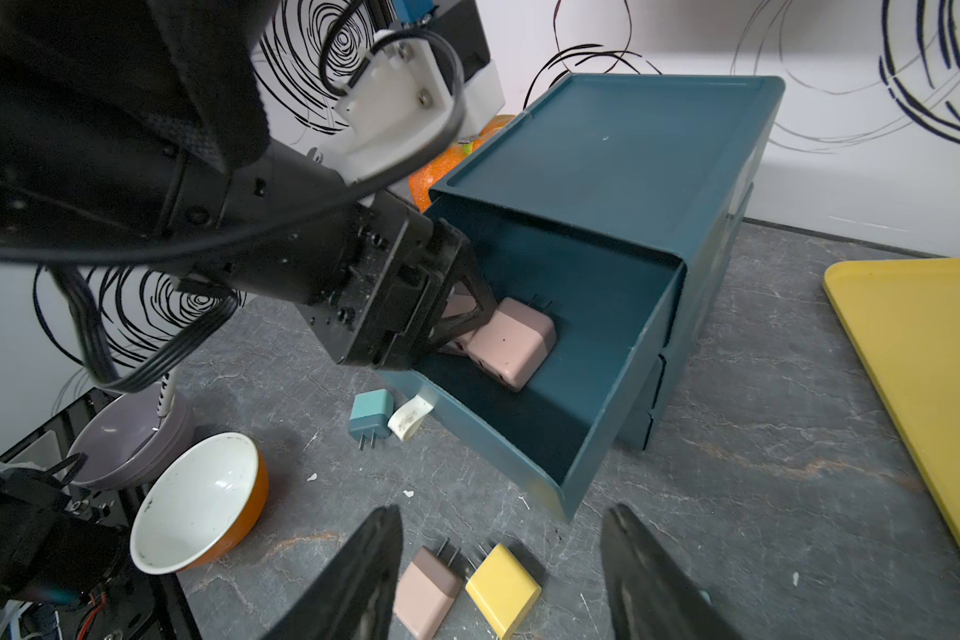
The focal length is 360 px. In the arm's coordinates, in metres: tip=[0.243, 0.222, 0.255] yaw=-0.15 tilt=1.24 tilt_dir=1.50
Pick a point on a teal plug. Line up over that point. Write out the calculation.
Teal plug: at (374, 403)
Where the gripper would land: (574, 629)
Offset right in the picture ~ -0.196 m
Offset up in the picture ~ 0.184 m
Picture right, in the arm's axes = (cos(yaw), sin(yaw)) = (cos(-0.15), sin(-0.15)) = (0.989, -0.149)
Picture up, in the arm's axes = (-sin(yaw), cos(yaw)) = (0.149, 0.989)
Move = offset right * picture right + offset up * picture up = -0.196 * (0.989, -0.149) + 0.184 * (0.149, 0.989) = (-0.166, 0.211) m
Goal = tip + move = (0.243, 0.222) + (-0.166, 0.211) = (0.077, 0.433) m
Distance to move = sqrt((-0.166)**2 + 0.211**2) = 0.268 m
Lined up already (within 0.02 m)? 0.268 >= 0.02, so no
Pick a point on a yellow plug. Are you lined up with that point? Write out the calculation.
Yellow plug: at (502, 588)
Where the gripper would land: (574, 629)
Offset right in the picture ~ -0.050 m
Offset up in the picture ~ 0.021 m
Picture right, in the arm's axes = (cos(yaw), sin(yaw)) = (cos(-0.15), sin(-0.15)) = (0.989, -0.149)
Picture up, in the arm's axes = (-sin(yaw), cos(yaw)) = (0.149, 0.989)
Move = offset right * picture right + offset up * picture up = -0.050 * (0.989, -0.149) + 0.021 * (0.149, 0.989) = (-0.046, 0.028) m
Goal = tip + move = (0.243, 0.222) + (-0.046, 0.028) = (0.197, 0.250) m
Distance to move = sqrt((-0.046)**2 + 0.028**2) = 0.054 m
Lined up (within 0.02 m)? 0.054 >= 0.02, so no
